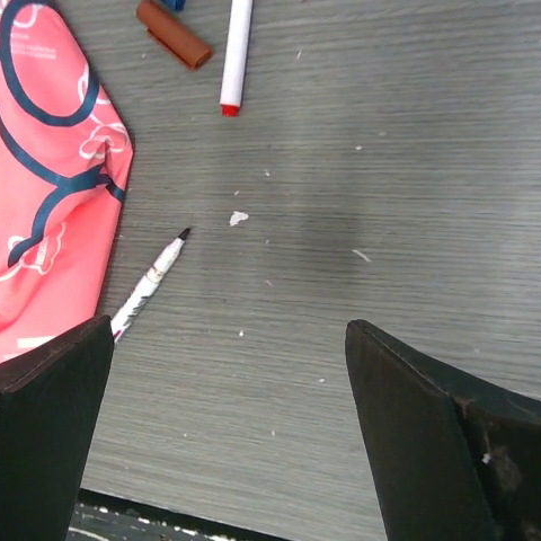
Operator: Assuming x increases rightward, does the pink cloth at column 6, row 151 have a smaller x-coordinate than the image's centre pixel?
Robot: yes
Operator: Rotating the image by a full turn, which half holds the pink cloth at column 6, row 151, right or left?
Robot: left
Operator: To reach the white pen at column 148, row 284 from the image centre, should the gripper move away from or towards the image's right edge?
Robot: away from
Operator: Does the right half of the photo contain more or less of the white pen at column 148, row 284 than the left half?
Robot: less
